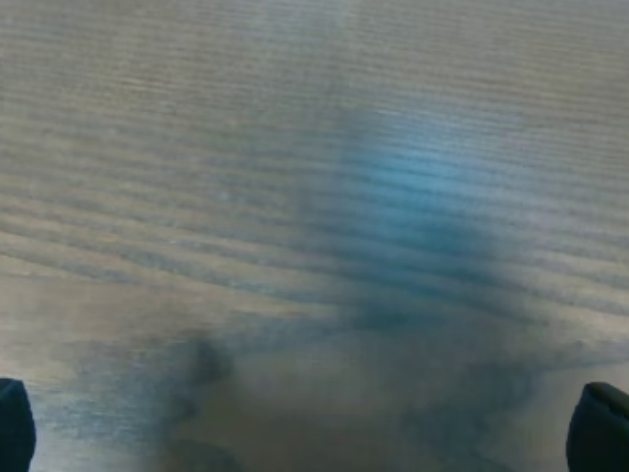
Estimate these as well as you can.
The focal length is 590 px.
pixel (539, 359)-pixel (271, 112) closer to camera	Pixel (539, 359)
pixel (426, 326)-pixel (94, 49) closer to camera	Pixel (426, 326)
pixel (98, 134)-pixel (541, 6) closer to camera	Pixel (98, 134)
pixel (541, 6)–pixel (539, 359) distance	15 centimetres
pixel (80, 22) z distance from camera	23 centimetres
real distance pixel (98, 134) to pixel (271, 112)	6 centimetres
